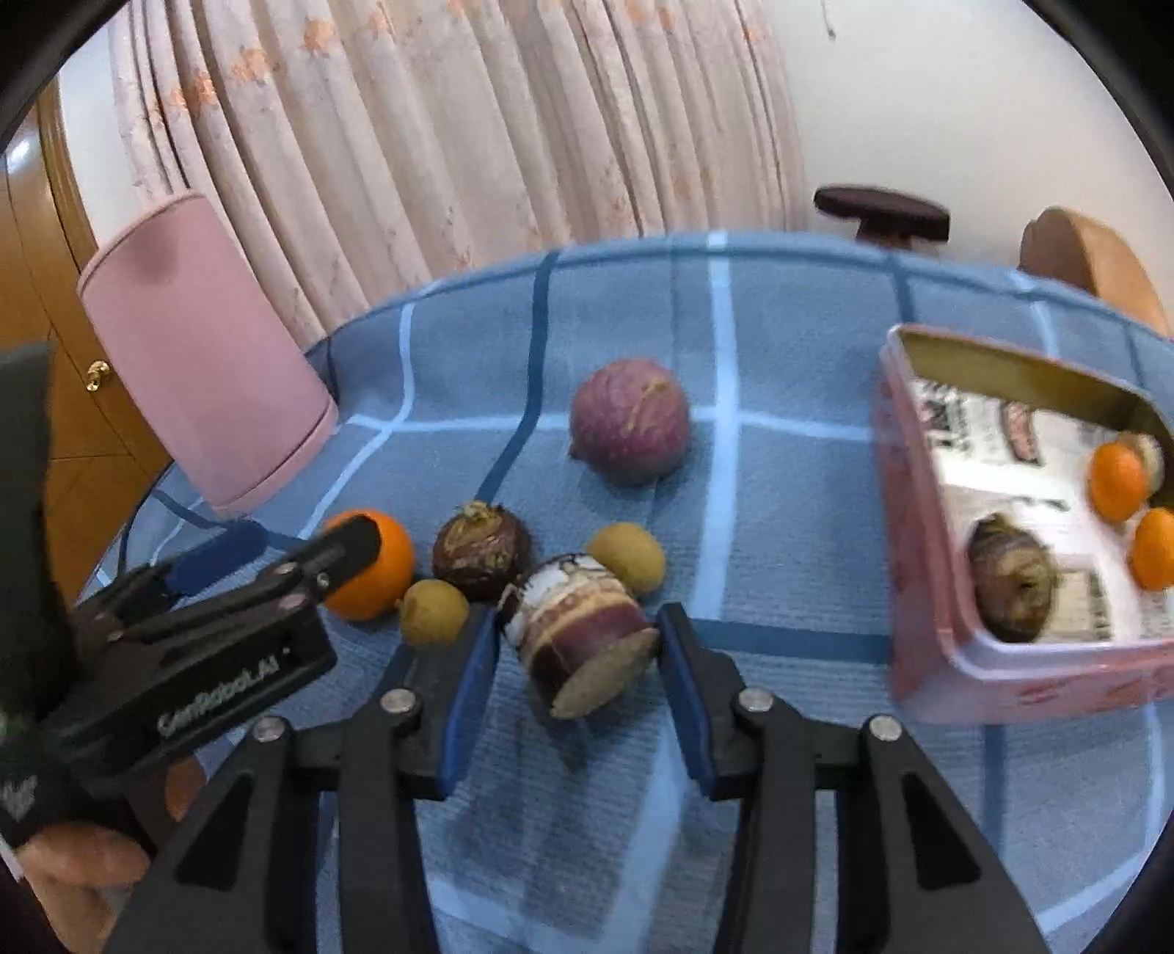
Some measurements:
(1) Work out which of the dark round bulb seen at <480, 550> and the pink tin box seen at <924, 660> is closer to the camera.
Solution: Going with the pink tin box.
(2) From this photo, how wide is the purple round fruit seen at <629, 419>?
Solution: 0.047 metres wide.
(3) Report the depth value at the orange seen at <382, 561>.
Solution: Estimated at 0.157 metres.
